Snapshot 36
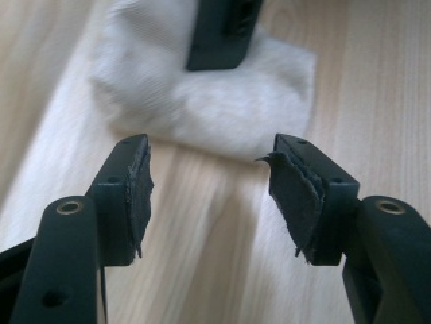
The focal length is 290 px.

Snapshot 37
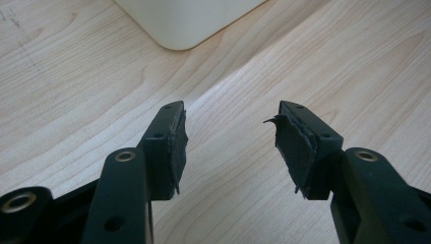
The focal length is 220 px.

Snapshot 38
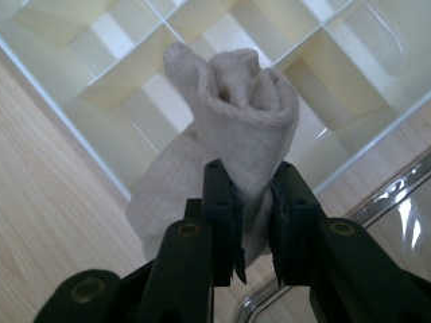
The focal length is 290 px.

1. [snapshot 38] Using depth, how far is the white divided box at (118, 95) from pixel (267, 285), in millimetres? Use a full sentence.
The real-world distance between the white divided box at (118, 95) and pixel (267, 285) is approximately 166 millimeters.
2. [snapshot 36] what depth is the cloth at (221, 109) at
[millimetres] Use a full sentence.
The range from the camera to the cloth at (221, 109) is 111 millimeters.
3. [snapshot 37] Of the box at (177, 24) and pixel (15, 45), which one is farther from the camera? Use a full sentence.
Of pixel (15, 45) and the box at (177, 24), the more remote from the camera is pixel (15, 45).
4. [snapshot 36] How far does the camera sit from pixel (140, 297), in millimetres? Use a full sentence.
Pixel (140, 297) sits 106 millimeters from the camera.
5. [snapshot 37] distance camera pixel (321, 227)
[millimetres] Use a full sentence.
Looking through the camera, pixel (321, 227) is about 145 millimeters away.
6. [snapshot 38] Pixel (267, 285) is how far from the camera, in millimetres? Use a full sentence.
Looking through the camera, pixel (267, 285) is about 205 millimeters away.
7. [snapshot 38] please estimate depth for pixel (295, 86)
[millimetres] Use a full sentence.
Judging by eye, pixel (295, 86) is 202 millimeters from the camera.
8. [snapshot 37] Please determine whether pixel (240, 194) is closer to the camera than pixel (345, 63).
Yes
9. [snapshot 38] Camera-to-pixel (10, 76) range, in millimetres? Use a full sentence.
Pixel (10, 76) is at a depth of 214 millimeters.
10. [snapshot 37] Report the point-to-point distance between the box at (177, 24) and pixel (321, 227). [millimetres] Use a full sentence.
The actual distance between the box at (177, 24) and pixel (321, 227) is close to 175 millimeters.
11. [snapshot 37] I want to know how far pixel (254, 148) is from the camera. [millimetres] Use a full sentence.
The camera is separated from pixel (254, 148) by 165 millimeters.
